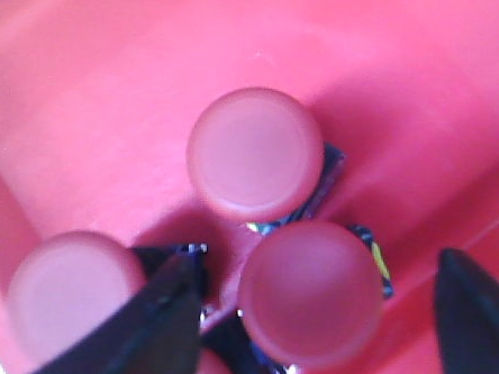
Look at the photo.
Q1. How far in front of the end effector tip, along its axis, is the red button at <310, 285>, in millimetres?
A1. roughly 16 mm

